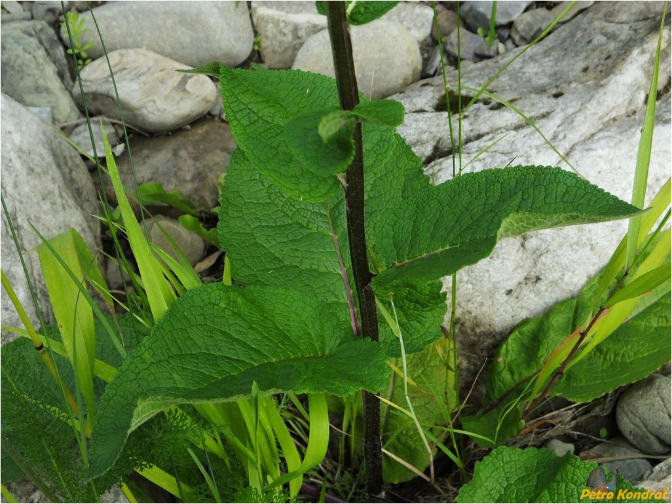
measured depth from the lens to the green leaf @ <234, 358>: 45.4 cm.
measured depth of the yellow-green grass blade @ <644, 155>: 51.7 cm.
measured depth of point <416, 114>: 74.7 cm.
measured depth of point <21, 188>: 69.7 cm.
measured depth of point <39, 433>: 51.8 cm.
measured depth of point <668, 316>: 61.9 cm.
